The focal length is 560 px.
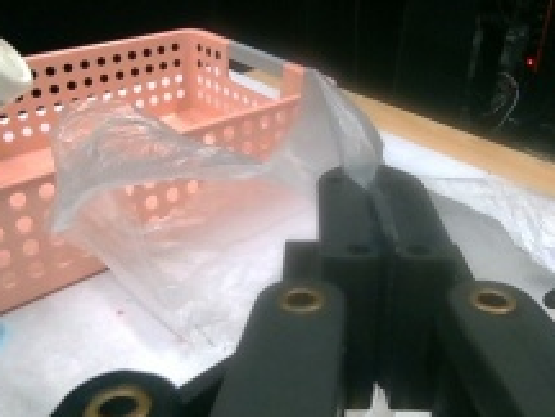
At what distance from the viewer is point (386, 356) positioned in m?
0.083

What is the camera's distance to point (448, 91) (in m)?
1.666

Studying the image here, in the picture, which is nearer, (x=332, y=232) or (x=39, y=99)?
(x=332, y=232)

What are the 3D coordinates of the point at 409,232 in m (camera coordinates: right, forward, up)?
(0.021, 0.085, -0.004)

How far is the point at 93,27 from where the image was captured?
112.3 cm

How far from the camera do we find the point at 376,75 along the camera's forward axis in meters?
1.551

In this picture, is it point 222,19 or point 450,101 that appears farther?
point 450,101

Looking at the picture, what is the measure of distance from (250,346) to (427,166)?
1.477 ft

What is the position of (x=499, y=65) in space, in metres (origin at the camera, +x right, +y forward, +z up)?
(0.762, 1.845, 0.488)

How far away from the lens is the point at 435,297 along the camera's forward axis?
3.10 inches

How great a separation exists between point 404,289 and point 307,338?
0.020 metres

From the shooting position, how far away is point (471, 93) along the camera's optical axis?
5.826 ft

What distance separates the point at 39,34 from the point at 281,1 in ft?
2.181

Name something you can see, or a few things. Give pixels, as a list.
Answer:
- clear plastic bag (163,184)

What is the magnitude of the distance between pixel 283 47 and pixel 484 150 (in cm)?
109.8

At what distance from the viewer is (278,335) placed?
0.066 metres

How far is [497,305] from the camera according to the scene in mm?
71

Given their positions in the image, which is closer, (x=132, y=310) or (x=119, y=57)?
(x=132, y=310)
